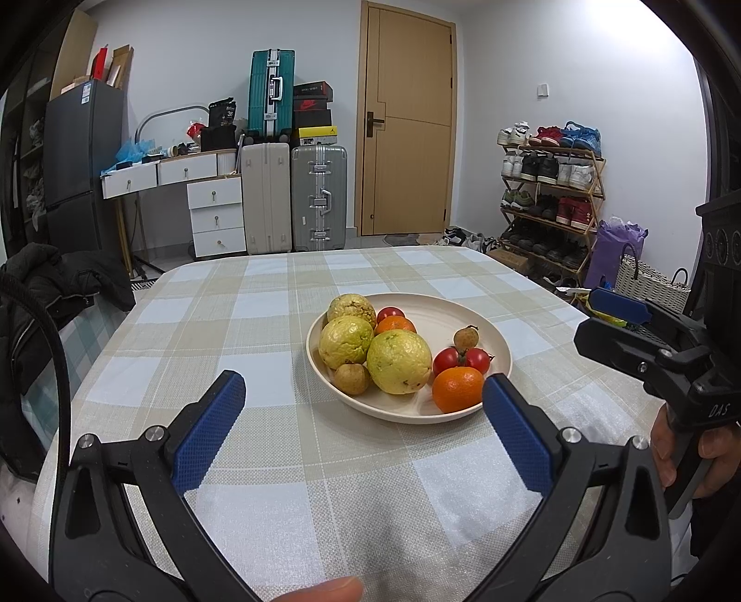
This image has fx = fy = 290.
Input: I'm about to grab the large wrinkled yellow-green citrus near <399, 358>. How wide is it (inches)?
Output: About 2.0 inches.
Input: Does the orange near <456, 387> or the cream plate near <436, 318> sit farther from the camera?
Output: The cream plate.
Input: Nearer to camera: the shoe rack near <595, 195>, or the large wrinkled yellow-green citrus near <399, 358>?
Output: The large wrinkled yellow-green citrus.
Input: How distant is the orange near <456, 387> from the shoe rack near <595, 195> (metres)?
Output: About 1.707 metres.
